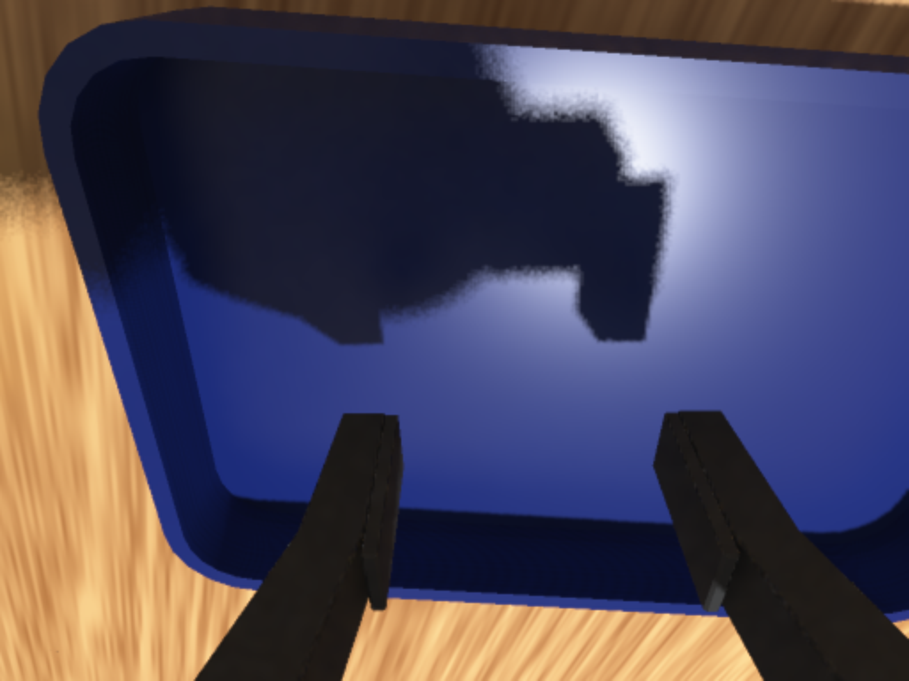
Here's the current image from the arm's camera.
Estimate how far the tray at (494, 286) sits to the left or right of the gripper tips. Answer in a sentence.
I need to move sideways to line up with the tray, and the move is 0.6 cm left.
Estimate how far the point at (309, 215) sits to the left or right of the gripper tips. Answer in a sentence.
I need to move sideways to line up with the point at (309, 215), and the move is 4.3 cm left.
Estimate how far the point at (632, 110) sits to the left or right of the gripper tips. Answer in a sentence.
I need to move sideways to line up with the point at (632, 110), and the move is 1.8 cm right.
Estimate how far the point at (542, 167) sits to the left or right of the gripper tips. Answer in a sentence.
I need to move sideways to line up with the point at (542, 167), and the move is 0.2 cm right.
How far away does the tray sit from the point where this was shot? Answer in a sentence.
The camera depth at the tray is 12.7 cm.
